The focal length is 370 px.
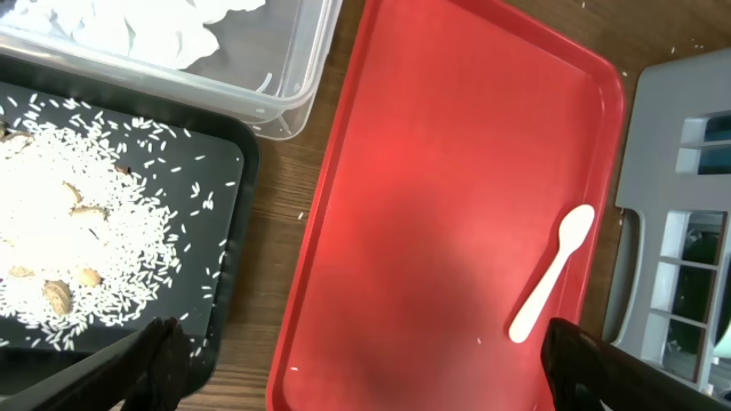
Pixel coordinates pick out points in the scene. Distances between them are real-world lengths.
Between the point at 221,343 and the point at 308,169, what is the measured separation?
0.474ft

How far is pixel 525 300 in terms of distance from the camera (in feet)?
1.22

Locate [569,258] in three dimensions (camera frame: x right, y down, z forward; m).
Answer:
(0.215, 0.055, 0.390)

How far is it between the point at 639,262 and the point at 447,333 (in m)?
0.22

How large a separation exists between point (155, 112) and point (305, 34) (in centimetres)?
12.4

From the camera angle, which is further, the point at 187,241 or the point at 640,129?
the point at 640,129

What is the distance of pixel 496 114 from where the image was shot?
352 mm

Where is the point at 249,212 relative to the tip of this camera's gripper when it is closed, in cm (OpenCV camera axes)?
(-8.2, -2.9, 17.0)

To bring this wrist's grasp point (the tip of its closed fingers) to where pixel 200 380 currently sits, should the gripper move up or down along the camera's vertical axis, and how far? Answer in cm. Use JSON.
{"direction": "down", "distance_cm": 8.1}

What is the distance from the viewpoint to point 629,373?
6.6 cm

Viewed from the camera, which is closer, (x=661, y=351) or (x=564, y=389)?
(x=564, y=389)

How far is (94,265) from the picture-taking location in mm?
246

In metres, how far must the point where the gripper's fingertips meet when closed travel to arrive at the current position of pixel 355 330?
0.23

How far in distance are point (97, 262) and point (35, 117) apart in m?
0.10

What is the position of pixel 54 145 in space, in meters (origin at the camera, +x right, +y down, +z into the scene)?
(-0.201, -0.040, 0.236)

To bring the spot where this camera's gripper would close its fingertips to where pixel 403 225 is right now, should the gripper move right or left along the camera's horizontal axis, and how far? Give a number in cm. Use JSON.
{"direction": "right", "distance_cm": 3.4}

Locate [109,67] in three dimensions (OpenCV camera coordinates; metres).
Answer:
(-0.152, -0.082, 0.217)

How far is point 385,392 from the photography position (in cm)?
32.5

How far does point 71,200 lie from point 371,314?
0.766ft

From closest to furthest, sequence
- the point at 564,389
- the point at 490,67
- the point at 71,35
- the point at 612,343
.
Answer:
1. the point at 564,389
2. the point at 71,35
3. the point at 490,67
4. the point at 612,343

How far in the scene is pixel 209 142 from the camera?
269 mm

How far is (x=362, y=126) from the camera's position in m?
0.31

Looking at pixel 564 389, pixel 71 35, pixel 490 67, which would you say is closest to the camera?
pixel 564 389

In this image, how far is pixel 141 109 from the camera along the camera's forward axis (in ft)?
0.81

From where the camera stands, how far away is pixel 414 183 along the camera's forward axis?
1.071 feet

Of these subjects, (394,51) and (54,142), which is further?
(394,51)

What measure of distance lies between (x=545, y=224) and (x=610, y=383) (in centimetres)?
33.7
